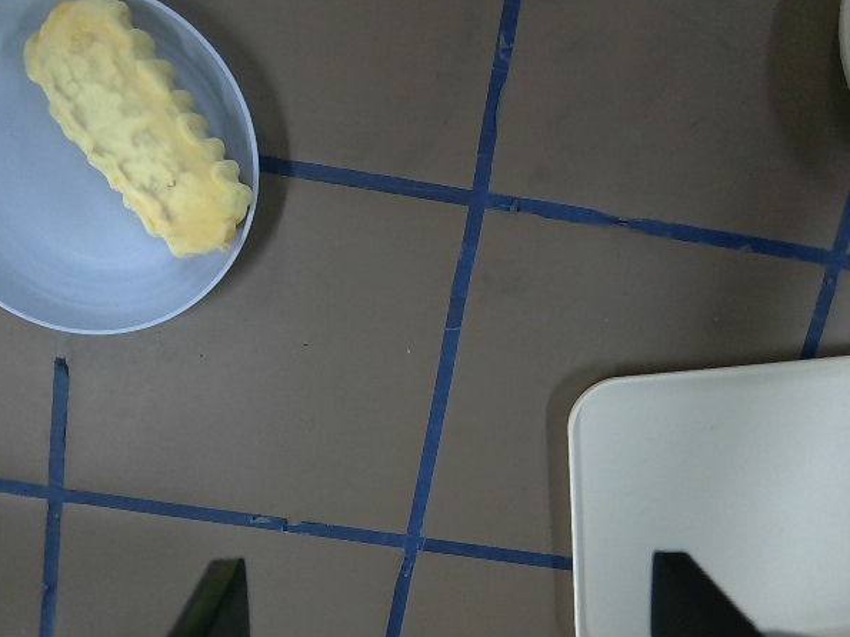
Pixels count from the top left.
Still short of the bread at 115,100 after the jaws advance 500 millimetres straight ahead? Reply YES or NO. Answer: NO
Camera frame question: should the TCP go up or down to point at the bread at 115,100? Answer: Up
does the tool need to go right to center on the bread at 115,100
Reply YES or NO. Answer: NO
